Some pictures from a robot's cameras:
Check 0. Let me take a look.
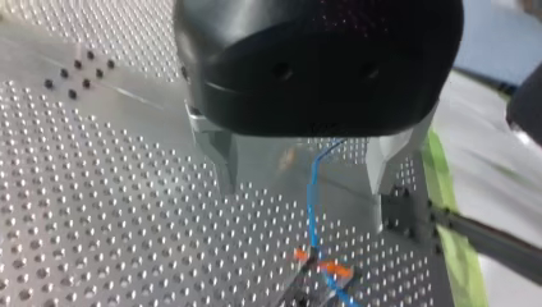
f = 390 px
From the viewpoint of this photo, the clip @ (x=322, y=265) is 42.3 cm away.
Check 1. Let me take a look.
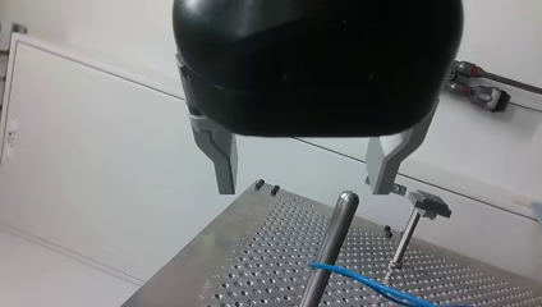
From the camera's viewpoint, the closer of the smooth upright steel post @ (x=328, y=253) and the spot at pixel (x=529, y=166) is the smooth upright steel post @ (x=328, y=253).
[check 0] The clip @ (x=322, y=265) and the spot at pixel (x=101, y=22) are 50.4 cm apart.
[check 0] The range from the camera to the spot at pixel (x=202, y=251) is 38.2 cm.
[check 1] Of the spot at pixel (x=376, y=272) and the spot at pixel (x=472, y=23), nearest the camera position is the spot at pixel (x=376, y=272).
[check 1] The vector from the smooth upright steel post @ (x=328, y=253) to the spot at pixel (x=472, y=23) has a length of 125.4 cm.
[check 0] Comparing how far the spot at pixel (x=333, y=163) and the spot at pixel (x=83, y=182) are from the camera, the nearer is the spot at pixel (x=83, y=182).
